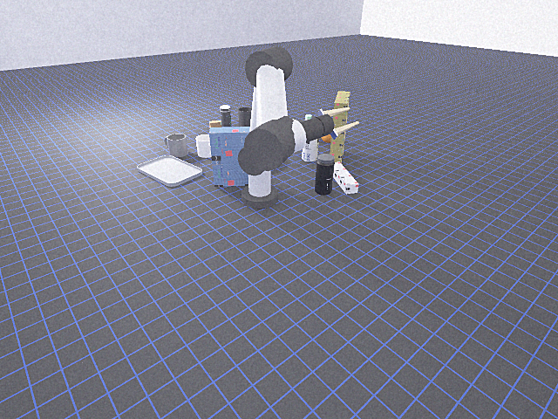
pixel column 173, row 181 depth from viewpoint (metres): 1.39
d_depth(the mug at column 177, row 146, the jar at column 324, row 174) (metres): 0.31
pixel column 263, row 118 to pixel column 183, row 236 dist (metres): 0.46
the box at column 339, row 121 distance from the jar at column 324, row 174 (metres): 0.28
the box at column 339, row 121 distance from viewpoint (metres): 1.40
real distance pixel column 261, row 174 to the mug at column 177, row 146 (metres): 0.57
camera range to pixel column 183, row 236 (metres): 1.09
